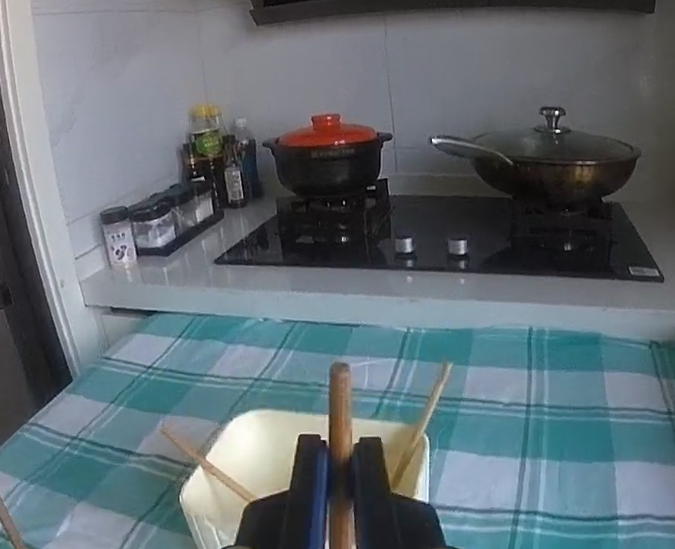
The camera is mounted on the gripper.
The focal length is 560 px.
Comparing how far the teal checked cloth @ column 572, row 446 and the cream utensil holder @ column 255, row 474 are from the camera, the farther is the teal checked cloth.
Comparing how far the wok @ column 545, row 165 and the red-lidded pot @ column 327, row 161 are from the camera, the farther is the red-lidded pot.
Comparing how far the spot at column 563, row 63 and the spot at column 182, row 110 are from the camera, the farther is the spot at column 182, row 110.
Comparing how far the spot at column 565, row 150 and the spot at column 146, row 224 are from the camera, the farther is the spot at column 146, row 224.
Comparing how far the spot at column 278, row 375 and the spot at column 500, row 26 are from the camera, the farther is the spot at column 500, row 26.
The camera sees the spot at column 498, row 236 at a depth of 95.8 centimetres.
